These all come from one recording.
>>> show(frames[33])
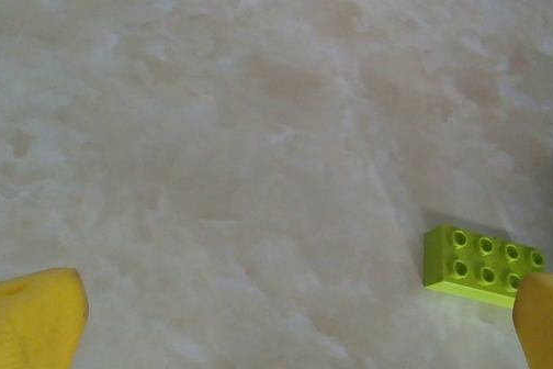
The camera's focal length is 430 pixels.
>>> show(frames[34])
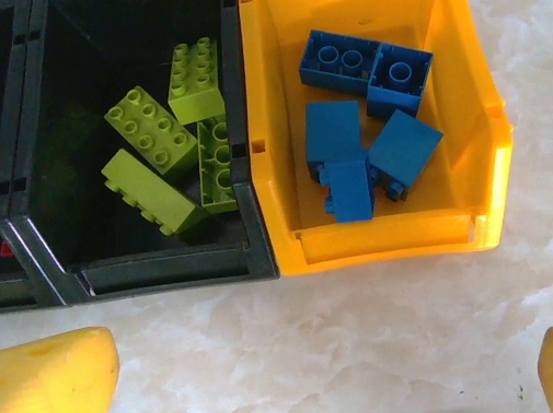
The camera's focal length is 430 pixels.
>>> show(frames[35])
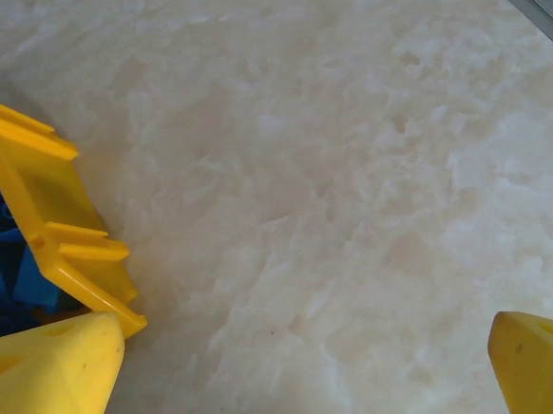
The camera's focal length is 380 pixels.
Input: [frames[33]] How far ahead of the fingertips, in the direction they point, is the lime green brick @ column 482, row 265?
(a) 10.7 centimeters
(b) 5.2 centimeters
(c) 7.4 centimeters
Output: a
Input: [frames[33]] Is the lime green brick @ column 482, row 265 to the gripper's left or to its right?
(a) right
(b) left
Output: a
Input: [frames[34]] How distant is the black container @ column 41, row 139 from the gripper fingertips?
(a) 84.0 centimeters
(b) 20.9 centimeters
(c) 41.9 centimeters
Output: b
